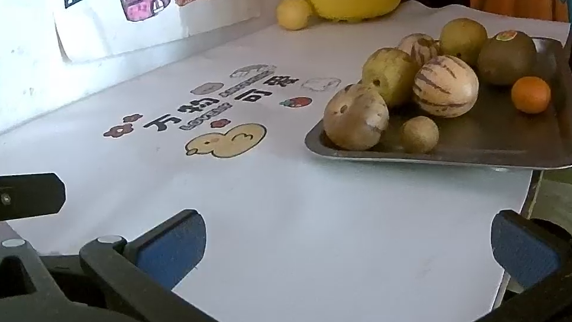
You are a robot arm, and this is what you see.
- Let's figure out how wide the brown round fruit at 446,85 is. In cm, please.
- approx. 5.1 cm
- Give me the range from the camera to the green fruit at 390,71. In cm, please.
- approx. 36.9 cm
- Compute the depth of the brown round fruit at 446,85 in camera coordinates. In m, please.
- approx. 0.340 m
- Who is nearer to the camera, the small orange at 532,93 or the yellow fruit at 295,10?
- the small orange
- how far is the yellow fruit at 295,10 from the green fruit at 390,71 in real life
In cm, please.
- approx. 38.6 cm
